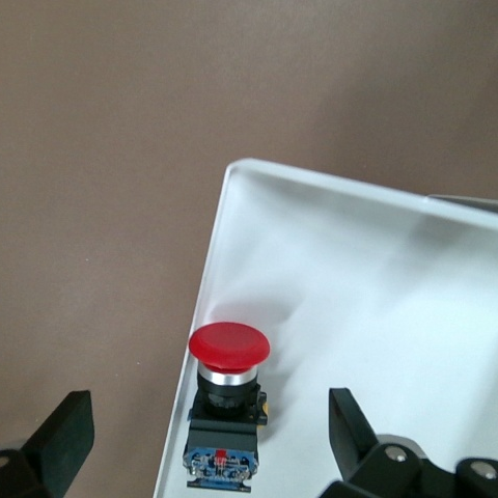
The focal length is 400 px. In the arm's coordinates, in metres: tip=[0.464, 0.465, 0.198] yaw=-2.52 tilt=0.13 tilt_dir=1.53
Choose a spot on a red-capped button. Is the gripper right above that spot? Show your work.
Red-capped button: at (226, 394)
Spot straight below the gripper: (216, 370)
Offset right in the image ≈ 0.004 m
Offset up in the image ≈ -0.014 m
Image right, in the arm's axes = (cos(yaw), sin(yaw)) = (cos(-2.52), sin(-2.52)) = (-0.813, -0.582)
Image up, in the arm's axes = (-sin(yaw), cos(yaw)) = (0.582, -0.813)
Move = offset right × image right + offset up × image up = 0.004 × (-0.813, -0.582) + (-0.014) × (0.582, -0.813) = (-0.011, 0.009) m
New position = tip + move = (0.464, 0.465) + (-0.011, 0.009) = (0.453, 0.474) m
Length of the move = √((-0.011)² + 0.009²) = 0.014 m
Lined up (within 0.02 m)? 0.014 < 0.02, so yes
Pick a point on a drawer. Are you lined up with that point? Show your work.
Drawer: at (420, 311)
Spot straight below the gripper: (216, 370)
Offset right in the image ≈ 0.102 m
Offset up in the image ≈ 0.018 m
Image right, in the arm's axes = (cos(yaw), sin(yaw)) = (cos(-2.52), sin(-2.52)) = (-0.813, -0.582)
Image up, in the arm's axes = (-sin(yaw), cos(yaw)) = (0.582, -0.813)
Move = offset right × image right + offset up × image up = 0.102 × (-0.813, -0.582) + 0.018 × (0.582, -0.813) = (-0.072, -0.074) m
New position = tip + move = (0.464, 0.465) + (-0.072, -0.074) = (0.392, 0.391) m
Length of the move = √((-0.072)² + (-0.074)²) = 0.103 m
Lined up (within 0.02 m)? 0.103 ≥ 0.02, so no
